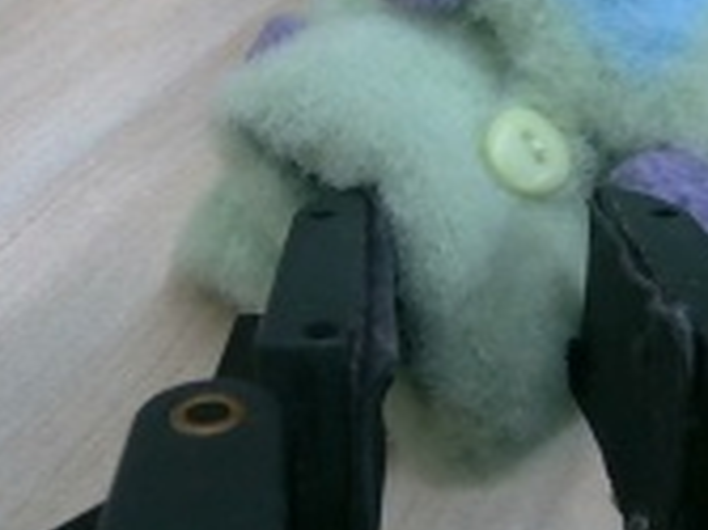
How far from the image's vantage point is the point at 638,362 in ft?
0.27

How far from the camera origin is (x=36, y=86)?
13.1 centimetres

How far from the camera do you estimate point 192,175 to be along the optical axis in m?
0.13

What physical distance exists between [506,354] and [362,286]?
0.082 ft

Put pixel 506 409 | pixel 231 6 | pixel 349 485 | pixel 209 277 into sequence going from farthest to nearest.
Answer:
pixel 231 6 → pixel 209 277 → pixel 506 409 → pixel 349 485

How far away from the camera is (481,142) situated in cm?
10.8

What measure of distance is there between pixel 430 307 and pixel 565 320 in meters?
0.02

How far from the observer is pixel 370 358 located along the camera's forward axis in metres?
0.08

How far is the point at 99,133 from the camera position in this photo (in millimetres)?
131

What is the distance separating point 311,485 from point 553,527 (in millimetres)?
67

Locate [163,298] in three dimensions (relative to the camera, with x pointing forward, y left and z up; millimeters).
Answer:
(125, 25, -4)

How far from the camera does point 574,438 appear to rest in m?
0.14

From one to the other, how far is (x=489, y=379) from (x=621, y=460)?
1.6 cm

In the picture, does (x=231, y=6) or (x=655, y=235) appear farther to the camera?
(x=231, y=6)

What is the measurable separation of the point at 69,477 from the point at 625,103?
8.1 cm

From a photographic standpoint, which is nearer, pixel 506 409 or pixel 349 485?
pixel 349 485

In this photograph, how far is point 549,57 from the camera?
0.12 metres

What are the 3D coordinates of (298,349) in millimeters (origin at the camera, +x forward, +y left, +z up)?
(72, 4, -6)

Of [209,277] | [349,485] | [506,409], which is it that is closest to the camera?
[349,485]

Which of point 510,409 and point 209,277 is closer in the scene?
point 510,409

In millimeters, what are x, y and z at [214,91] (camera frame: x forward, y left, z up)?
(140, 21, 27)

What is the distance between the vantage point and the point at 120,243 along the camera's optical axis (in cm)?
12.6
